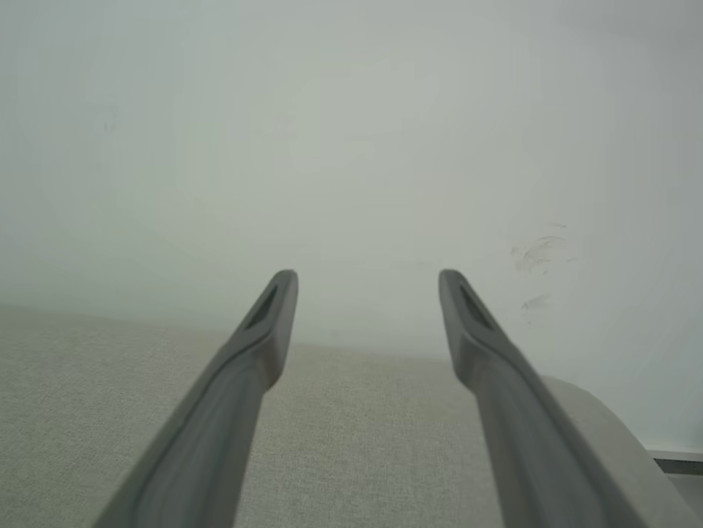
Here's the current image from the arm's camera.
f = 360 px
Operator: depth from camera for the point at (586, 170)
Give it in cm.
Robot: The point at (586, 170) sits about 53.9 centimeters away.
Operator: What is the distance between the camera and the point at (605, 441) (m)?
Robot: Maybe 0.375 meters.
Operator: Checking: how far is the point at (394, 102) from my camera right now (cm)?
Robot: Looks like 53.7 centimeters.
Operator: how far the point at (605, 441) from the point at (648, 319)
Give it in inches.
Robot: 14.0 inches
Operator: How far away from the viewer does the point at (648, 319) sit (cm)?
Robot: 60.8 centimeters from the camera.
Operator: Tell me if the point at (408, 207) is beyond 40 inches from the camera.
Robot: no
